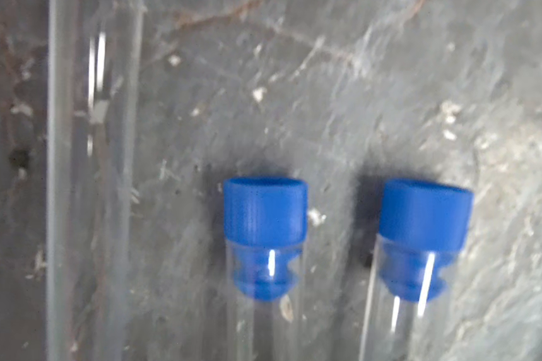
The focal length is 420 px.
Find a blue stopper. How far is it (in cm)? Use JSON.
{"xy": [427, 211], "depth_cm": 7.5}
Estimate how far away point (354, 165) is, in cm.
8.4
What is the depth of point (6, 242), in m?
0.088
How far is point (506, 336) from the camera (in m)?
0.090
